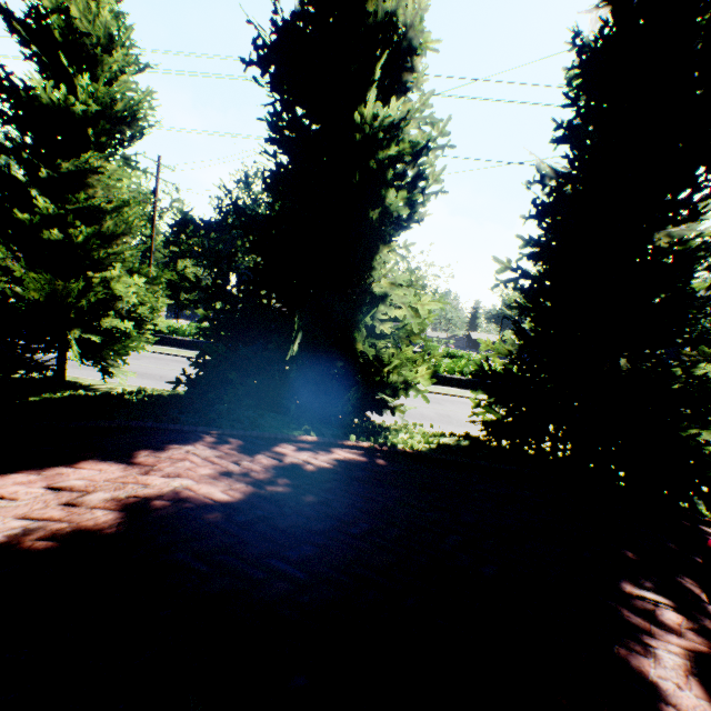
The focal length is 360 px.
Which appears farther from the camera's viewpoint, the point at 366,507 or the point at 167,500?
the point at 366,507

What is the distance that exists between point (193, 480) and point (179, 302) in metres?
50.0

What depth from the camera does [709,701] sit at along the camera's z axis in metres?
2.10

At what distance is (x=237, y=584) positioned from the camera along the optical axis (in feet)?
6.93

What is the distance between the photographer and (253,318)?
6.64m

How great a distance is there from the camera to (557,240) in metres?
6.61

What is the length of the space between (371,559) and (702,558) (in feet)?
8.35

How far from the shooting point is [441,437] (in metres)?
6.66

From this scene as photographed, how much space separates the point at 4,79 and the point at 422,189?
8.00 m

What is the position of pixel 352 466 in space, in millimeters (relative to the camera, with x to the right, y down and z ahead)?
(-35, 1409, 4531)

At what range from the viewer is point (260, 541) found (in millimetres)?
2582

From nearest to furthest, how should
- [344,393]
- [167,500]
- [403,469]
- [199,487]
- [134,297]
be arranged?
[167,500] < [199,487] < [403,469] < [344,393] < [134,297]

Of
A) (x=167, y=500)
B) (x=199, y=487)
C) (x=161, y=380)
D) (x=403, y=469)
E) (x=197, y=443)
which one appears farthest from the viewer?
(x=161, y=380)

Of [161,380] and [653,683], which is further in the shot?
[161,380]

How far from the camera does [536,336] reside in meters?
6.86

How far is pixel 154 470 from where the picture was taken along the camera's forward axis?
332 centimetres

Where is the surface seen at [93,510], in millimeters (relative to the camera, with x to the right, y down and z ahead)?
(-1906, 1129, 2590)

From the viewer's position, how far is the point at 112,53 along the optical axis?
731cm

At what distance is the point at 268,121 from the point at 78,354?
6031 millimetres

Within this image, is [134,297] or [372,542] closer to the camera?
[372,542]

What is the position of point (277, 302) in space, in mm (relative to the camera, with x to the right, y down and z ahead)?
(-1522, -1025, 6906)

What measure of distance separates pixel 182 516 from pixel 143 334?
23.5 ft

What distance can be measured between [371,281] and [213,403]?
337 centimetres
